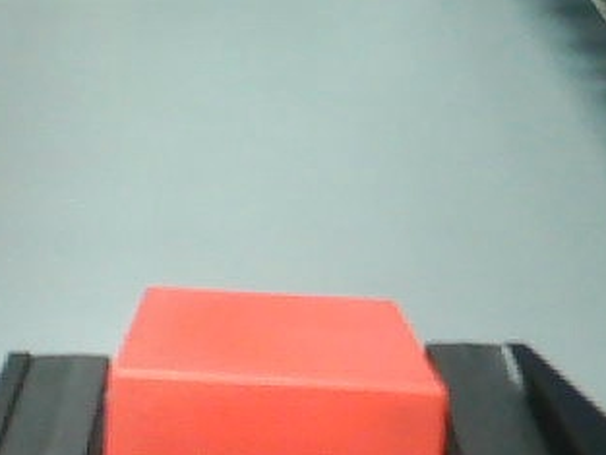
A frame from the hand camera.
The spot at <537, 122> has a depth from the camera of 183.3 centimetres.
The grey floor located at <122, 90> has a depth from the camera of 190.0 centimetres.
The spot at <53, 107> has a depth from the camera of 185.1 centimetres.
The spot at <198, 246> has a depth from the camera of 156.9 centimetres.
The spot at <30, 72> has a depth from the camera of 193.9 centimetres.
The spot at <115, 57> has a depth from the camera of 199.4 centimetres.
